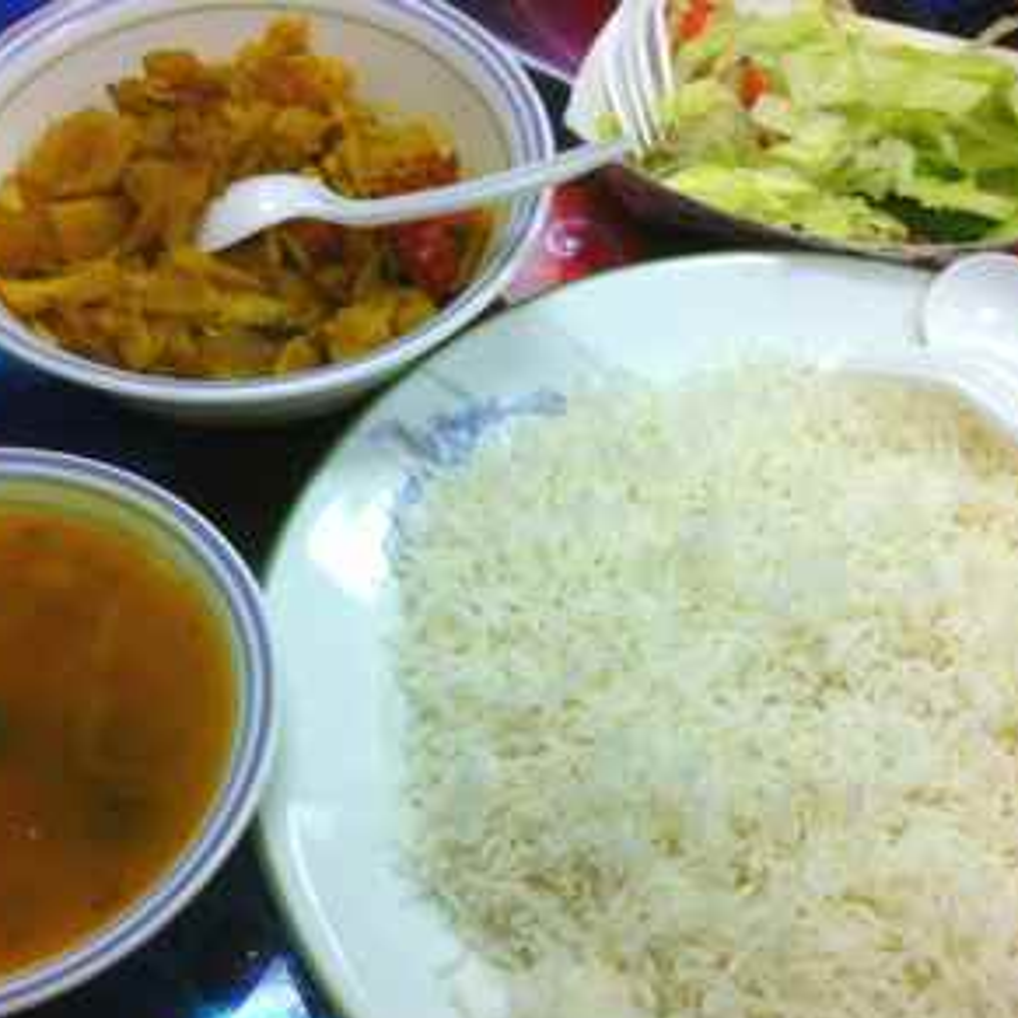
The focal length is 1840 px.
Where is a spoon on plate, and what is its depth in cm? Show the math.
Location: (411, 208)
Edge pixels: (197, 229), (631, 152)
Size in the image = sqrt((631 - 197)**2 + (229 - 152)**2) = 441 px
Actual size ~ 11.2 cm
Depth = focal length * actual size / size in the image = 1840 * 11.2 / 441 = 46.7 cm
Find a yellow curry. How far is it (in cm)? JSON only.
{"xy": [159, 190], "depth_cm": 47.4}
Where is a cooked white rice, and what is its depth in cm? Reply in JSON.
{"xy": [820, 760], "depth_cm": 41.3}
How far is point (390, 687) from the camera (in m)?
0.43
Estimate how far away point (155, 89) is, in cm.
49.3
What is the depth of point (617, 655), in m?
0.43
